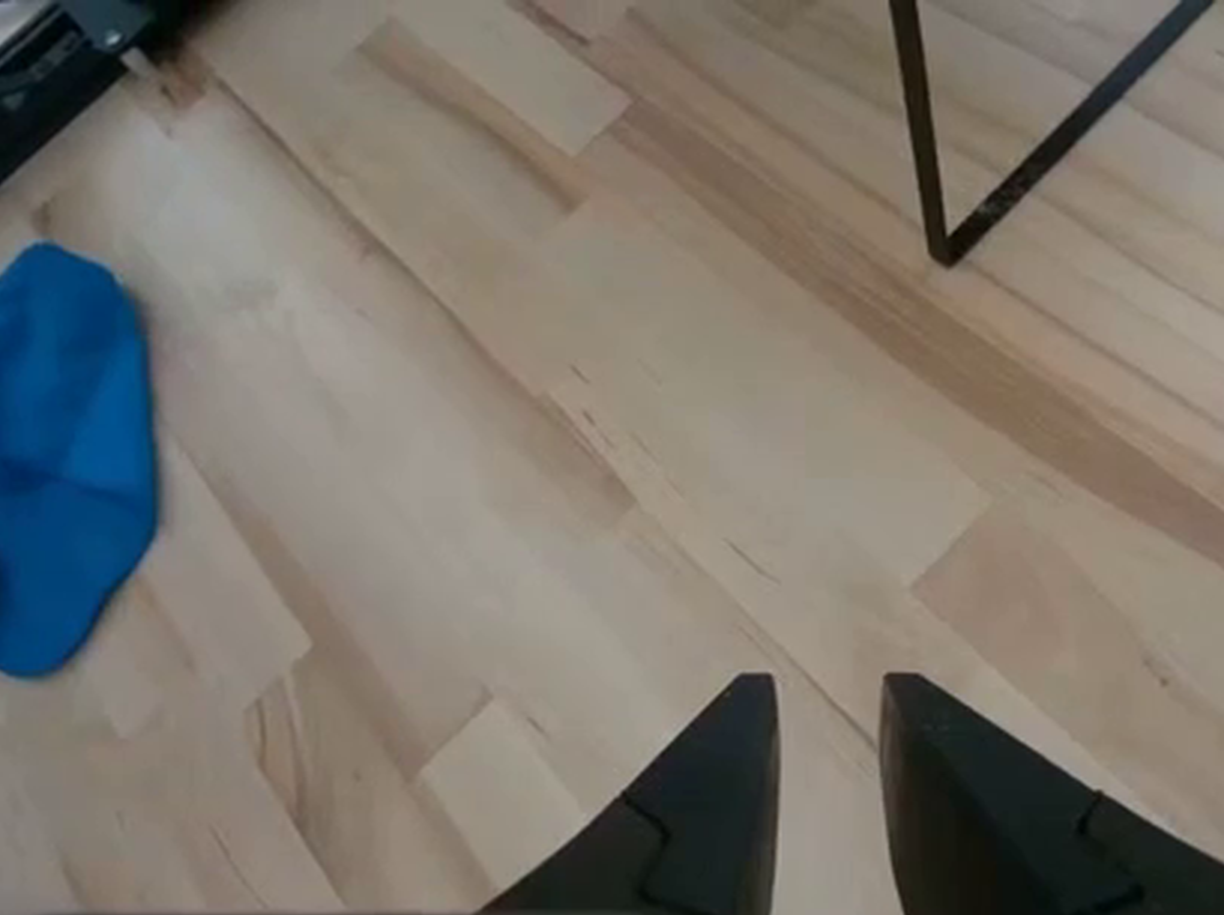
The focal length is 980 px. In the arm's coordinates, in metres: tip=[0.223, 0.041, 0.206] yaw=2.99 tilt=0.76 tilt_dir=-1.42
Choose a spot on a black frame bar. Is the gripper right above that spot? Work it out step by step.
Black frame bar: pixel (953, 240)
Spot straight below the gripper: (978, 845)
Gap right in the picture ≈ 0.008 m (measured parallel to the ground, though from here the point appears left of the landing spot)
Gap up in the picture ≈ 0.236 m
Picture right, in the arm's axes = (cos(yaw), sin(yaw)) = (cos(2.99), sin(2.99)) = (-0.989, 0.151)
Picture up, in the arm's axes = (-sin(yaw), cos(yaw)) = (-0.151, -0.989)
Move = gap right × picture right + gap up × picture up = 0.008 × (-0.989, 0.151) + 0.236 × (-0.151, -0.989) = (-0.044, -0.232) m
Goal = tip + move = (0.223, 0.041) + (-0.044, -0.232) = (0.179, -0.191) m
Length of the move = √((-0.044)² + (-0.232)²) = 0.236 m
Lined up (within 0.02 m)? 0.236 ≥ 0.02, so no
